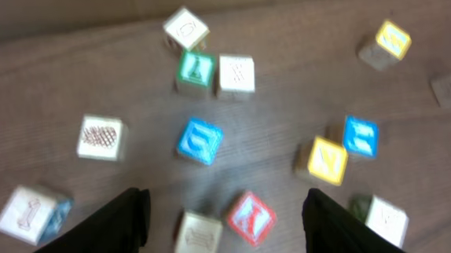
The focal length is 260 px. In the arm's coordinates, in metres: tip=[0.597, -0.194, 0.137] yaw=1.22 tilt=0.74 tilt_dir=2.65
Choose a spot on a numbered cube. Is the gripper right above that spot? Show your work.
Numbered cube: pixel (383, 51)
Where the gripper would land: (196, 191)
Gap right in the picture ~ 0.181 m
Gap up in the picture ~ 0.134 m
Picture right, in the arm's axes = (cos(yaw), sin(yaw)) = (cos(1.22), sin(1.22)) = (0.344, 0.939)
Picture up, in the arm's axes = (-sin(yaw), cos(yaw)) = (-0.939, 0.344)
Move = gap right * picture right + gap up * picture up = 0.181 * (0.344, 0.939) + 0.134 * (-0.939, 0.344) = (-0.064, 0.216) m
New position = tip + move = (0.597, -0.194) + (-0.064, 0.216) = (0.533, 0.022) m
Length of the move = sqrt((-0.064)**2 + 0.216**2) = 0.225 m
Lined up (within 0.02 m)? 0.225 >= 0.02, so no
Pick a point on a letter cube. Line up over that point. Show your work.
Letter cube: pixel (322, 159)
Where the gripper would land: (196, 191)
Gap right in the picture ~ 0.103 m
Gap up in the picture ~ 0.026 m
Picture right, in the arm's axes = (cos(yaw), sin(yaw)) = (cos(1.22), sin(1.22)) = (0.344, 0.939)
Picture up, in the arm's axes = (-sin(yaw), cos(yaw)) = (-0.939, 0.344)
Move = gap right * picture right + gap up * picture up = 0.103 * (0.344, 0.939) + 0.026 * (-0.939, 0.344) = (0.011, 0.106) m
New position = tip + move = (0.597, -0.194) + (0.011, 0.106) = (0.608, -0.088) m
Length of the move = sqrt(0.011**2 + 0.106**2) = 0.107 m
Lined up already (within 0.02 m)? 0.107 >= 0.02, so no
